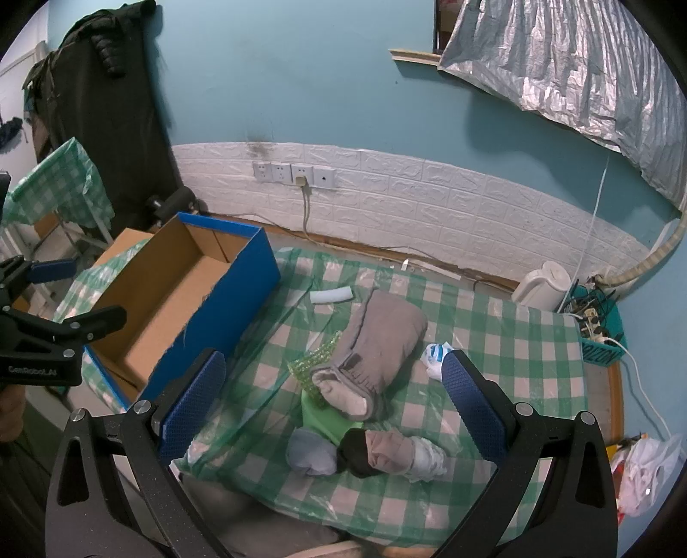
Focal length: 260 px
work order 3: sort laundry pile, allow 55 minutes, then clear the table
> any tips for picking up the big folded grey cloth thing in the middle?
grip it firmly around the middle
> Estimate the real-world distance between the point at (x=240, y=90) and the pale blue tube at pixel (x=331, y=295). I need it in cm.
79 cm
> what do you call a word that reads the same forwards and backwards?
it's called a palindrome.
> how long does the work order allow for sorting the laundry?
it allows 55 minutes.
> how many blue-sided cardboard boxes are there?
there's just one.
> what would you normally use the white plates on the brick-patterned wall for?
plugging in electrical things
